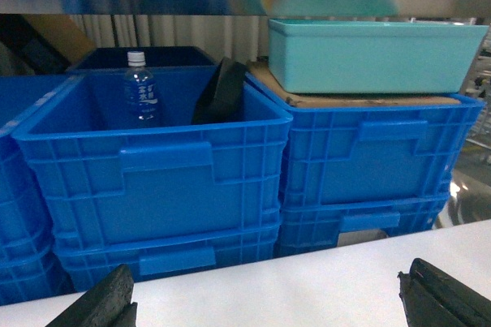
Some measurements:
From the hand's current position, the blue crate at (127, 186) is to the left.
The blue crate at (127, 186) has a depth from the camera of 394 mm.
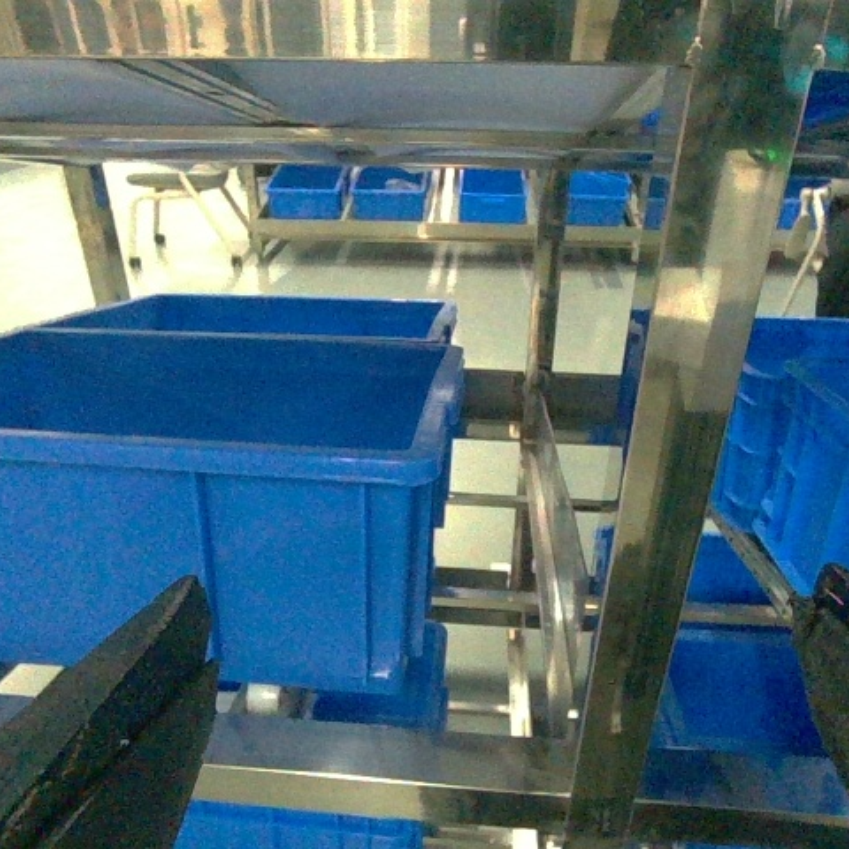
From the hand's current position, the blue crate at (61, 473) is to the left.
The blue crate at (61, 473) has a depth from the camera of 419 mm.
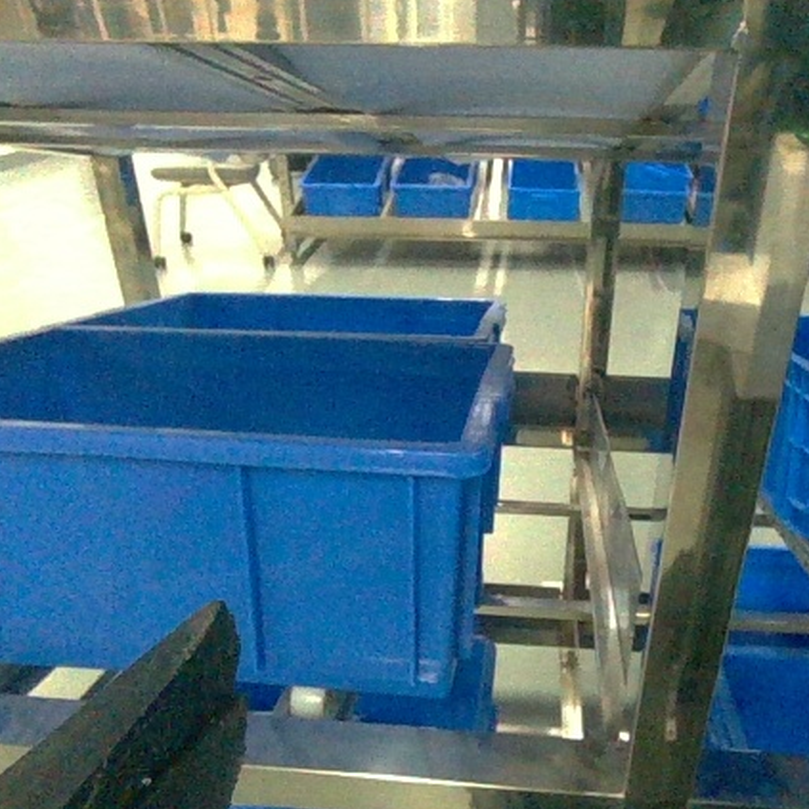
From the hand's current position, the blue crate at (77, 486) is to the left.
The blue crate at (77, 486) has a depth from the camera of 451 mm.
